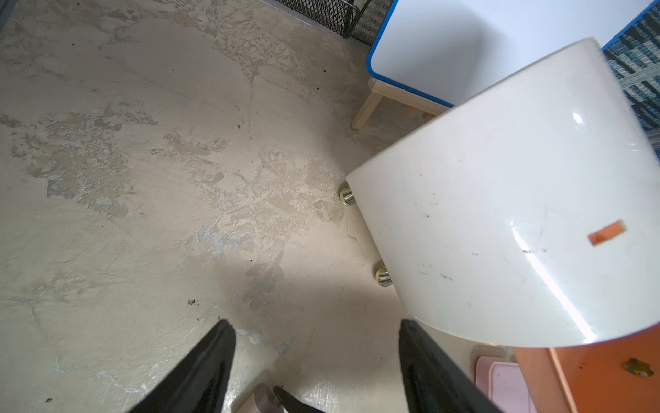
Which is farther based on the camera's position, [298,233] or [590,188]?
[298,233]

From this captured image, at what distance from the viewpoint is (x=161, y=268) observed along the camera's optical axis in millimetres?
255

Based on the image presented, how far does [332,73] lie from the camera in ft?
1.257

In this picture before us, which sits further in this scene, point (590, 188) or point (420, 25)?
point (420, 25)

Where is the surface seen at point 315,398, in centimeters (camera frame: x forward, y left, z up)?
(28.9, 0.8, -23.2)

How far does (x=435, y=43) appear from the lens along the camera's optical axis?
0.934 feet

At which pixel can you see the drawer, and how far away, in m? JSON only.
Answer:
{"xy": [499, 214], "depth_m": 0.157}

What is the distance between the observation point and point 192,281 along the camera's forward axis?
264 millimetres

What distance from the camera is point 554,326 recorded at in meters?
0.152

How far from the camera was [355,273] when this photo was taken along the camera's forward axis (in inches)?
13.27

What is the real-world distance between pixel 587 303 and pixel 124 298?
387mm

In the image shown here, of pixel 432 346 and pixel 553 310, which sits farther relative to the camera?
pixel 553 310

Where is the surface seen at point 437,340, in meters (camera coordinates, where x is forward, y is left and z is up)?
(0.369, -0.186, -0.208)

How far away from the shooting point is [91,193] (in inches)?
9.63

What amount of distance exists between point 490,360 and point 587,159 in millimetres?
383

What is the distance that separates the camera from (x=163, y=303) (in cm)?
25.1

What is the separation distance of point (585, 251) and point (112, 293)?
1.303 feet

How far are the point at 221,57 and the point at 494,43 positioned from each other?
1.165 feet
